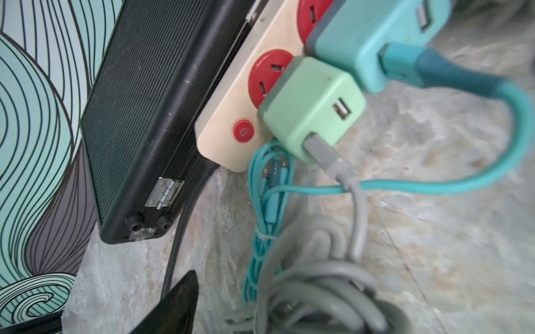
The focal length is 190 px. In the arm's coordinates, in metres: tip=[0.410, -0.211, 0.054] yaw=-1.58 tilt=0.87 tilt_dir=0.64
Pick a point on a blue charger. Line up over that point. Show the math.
Blue charger: pixel (376, 38)
Going straight down, the gripper lands at: (300, 258)
Gap right in the image ≈ 0.059 m
Gap up in the image ≈ 0.096 m
Image right, in the arm's axes = (cos(yaw), sin(yaw)) = (cos(-1.58), sin(-1.58)) = (-0.009, -1.000)
Image up, in the arm's axes = (-sin(yaw), cos(yaw)) = (1.000, -0.009)
Move = gap right * image right + gap up * image up = 0.059 * (-0.009, -1.000) + 0.096 * (1.000, -0.009) = (0.095, -0.060) m
New position = tip + move = (0.410, -0.211) + (0.095, -0.060) = (0.505, -0.271) m
Length of the move = sqrt(0.095^2 + (-0.060)^2) = 0.112 m
Lined up to begin with (within 0.02 m)? 0.112 >= 0.02, so no
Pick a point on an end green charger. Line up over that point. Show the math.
End green charger: pixel (312, 106)
Going straight down, the gripper lands at: (300, 258)
Gap right in the image ≈ 0.031 m
Gap up in the image ≈ 0.075 m
Image right, in the arm's axes = (cos(yaw), sin(yaw)) = (cos(-1.58), sin(-1.58)) = (-0.009, -1.000)
Image up, in the arm's axes = (-sin(yaw), cos(yaw)) = (1.000, -0.009)
Move = gap right * image right + gap up * image up = 0.031 * (-0.009, -1.000) + 0.075 * (1.000, -0.009) = (0.075, -0.032) m
New position = tip + move = (0.410, -0.211) + (0.075, -0.032) = (0.485, -0.243) m
Length of the move = sqrt(0.075^2 + (-0.032)^2) = 0.082 m
Lined up to begin with (within 0.02 m)? 0.082 >= 0.02, so no
